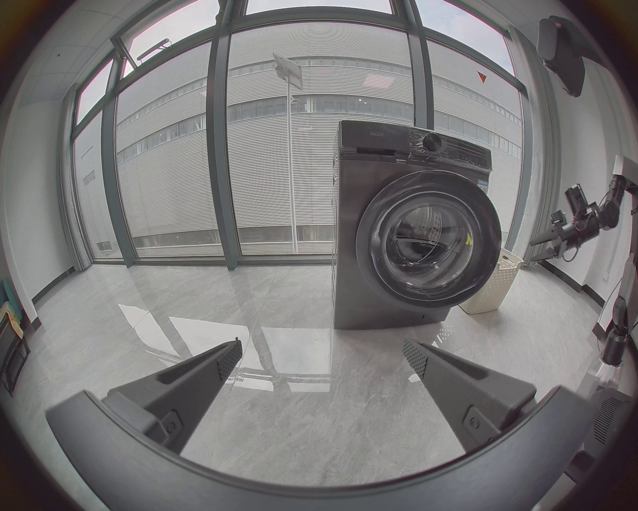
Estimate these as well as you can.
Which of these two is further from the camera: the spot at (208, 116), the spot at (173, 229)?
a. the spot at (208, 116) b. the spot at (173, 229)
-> b. the spot at (173, 229)
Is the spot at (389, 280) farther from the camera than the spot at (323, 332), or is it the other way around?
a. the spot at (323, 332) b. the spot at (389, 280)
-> a. the spot at (323, 332)
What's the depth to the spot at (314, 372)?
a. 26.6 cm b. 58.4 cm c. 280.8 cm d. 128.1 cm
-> b. 58.4 cm
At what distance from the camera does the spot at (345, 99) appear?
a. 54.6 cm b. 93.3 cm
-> b. 93.3 cm
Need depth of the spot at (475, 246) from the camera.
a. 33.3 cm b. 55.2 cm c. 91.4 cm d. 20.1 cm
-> b. 55.2 cm
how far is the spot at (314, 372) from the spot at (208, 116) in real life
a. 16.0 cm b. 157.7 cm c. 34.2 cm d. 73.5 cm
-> b. 157.7 cm
